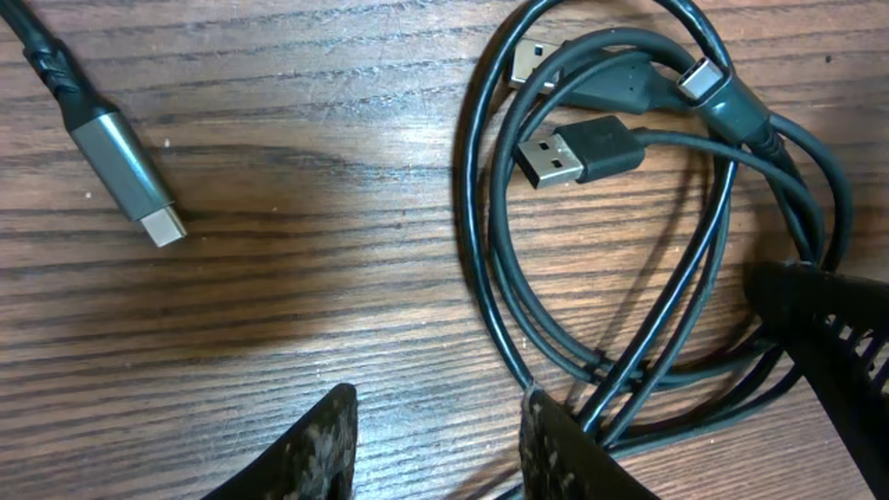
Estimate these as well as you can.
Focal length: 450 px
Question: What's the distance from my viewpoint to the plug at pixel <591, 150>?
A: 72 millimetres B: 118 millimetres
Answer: B

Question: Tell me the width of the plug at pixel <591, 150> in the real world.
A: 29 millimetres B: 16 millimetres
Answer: B

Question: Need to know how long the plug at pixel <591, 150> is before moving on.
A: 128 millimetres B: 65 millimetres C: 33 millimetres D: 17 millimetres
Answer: C

